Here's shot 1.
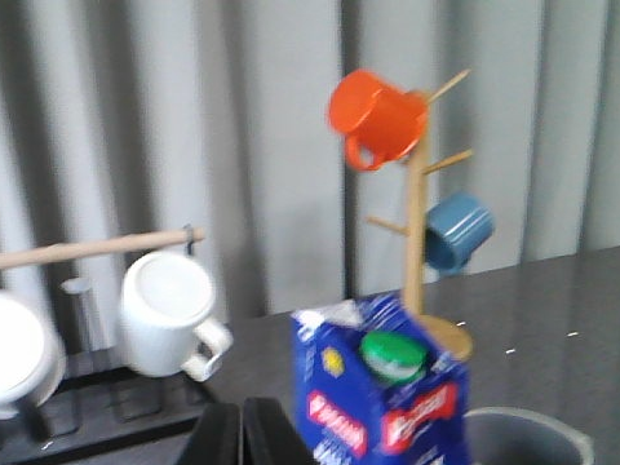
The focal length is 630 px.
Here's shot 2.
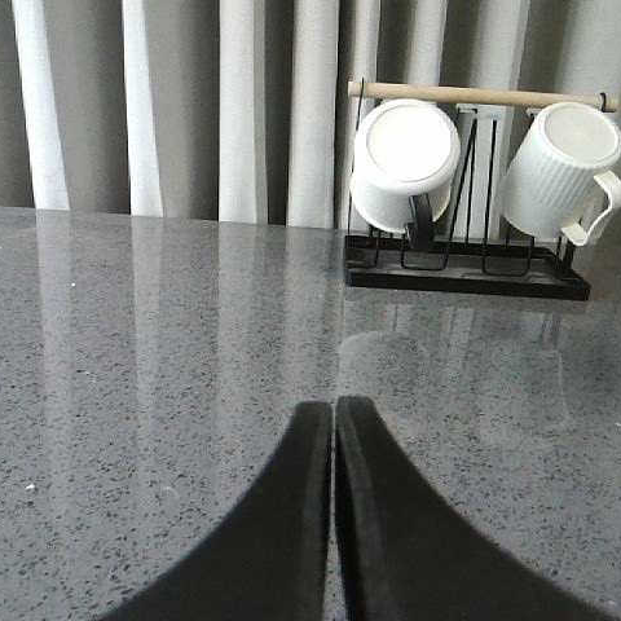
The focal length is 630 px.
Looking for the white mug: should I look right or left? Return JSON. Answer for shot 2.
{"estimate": "right"}
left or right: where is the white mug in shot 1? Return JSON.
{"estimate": "left"}
